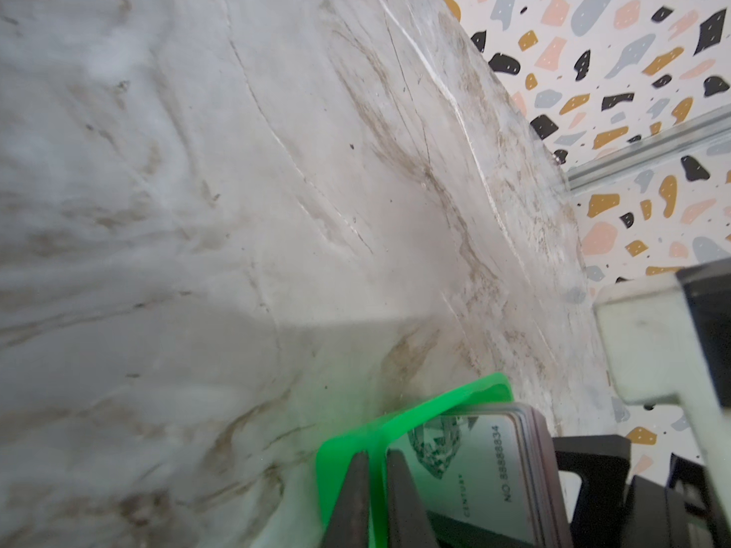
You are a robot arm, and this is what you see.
Q: What depth does the camera see the surface at (300, 492) at? In inches, please.
A: ~4.5 inches
Q: What depth does the camera see the surface at (22, 299) at? In inches, please.
A: ~3.1 inches
Q: What depth does the camera see the surface at (687, 56) at? In inches, please.
A: ~16.4 inches
